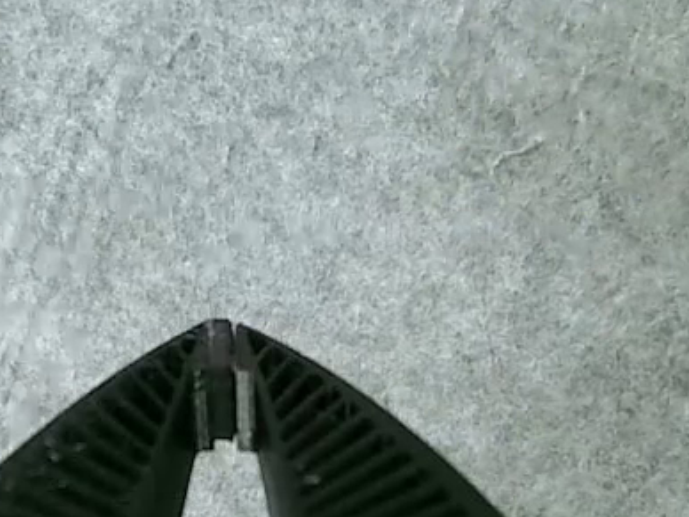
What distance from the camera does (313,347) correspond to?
0.27 m

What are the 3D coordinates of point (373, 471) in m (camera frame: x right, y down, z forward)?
(0.003, 0.025, 0.097)

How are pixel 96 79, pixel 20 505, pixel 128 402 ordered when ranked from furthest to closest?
pixel 96 79 > pixel 128 402 > pixel 20 505

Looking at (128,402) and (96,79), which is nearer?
(128,402)

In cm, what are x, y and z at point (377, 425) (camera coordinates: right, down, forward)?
(0.4, 2.1, 10.5)

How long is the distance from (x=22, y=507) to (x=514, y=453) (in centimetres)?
22.7

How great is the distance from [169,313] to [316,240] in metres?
0.05

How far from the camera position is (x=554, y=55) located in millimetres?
264

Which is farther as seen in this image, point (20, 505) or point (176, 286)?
point (176, 286)

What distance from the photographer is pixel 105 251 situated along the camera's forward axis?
0.26 m

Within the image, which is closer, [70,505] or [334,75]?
[70,505]

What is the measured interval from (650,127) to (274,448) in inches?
8.36

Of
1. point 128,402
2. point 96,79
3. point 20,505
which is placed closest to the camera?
point 20,505

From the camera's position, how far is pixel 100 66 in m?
0.24

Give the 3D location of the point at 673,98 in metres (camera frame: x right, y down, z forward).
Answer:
(0.106, -0.052, 0.272)

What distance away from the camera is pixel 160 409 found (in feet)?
0.36

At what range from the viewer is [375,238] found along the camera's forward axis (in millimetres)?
268

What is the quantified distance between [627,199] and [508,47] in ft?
0.21

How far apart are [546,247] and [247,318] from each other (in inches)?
4.01

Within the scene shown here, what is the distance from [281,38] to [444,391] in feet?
0.43

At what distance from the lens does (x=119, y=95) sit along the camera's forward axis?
0.810ft

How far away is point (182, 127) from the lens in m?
0.25

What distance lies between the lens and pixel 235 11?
247 mm
